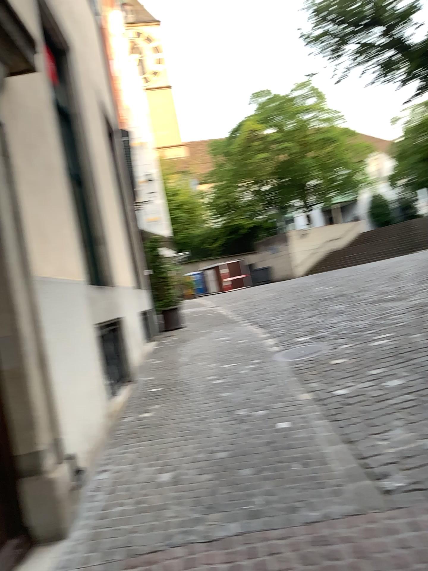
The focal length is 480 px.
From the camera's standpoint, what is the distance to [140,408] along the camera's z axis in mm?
4988

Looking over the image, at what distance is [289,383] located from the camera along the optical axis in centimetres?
483

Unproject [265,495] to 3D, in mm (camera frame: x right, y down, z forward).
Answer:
(293, 1227, 2771)

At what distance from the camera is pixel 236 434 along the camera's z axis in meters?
3.75

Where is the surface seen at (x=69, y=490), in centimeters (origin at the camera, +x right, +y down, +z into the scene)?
(-86, 122, 281)

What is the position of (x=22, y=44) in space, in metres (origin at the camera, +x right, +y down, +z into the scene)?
(-1.24, -1.55, 3.08)

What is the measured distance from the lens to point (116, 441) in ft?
13.5

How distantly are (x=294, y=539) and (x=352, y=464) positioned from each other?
0.79 m

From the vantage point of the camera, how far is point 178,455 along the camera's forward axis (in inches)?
140

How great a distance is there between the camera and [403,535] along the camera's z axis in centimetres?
219

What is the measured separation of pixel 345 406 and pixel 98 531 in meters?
2.16

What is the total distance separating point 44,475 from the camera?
107 inches

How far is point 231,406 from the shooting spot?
14.7 ft

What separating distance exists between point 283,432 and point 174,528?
50.3 inches

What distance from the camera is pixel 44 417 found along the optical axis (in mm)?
2840
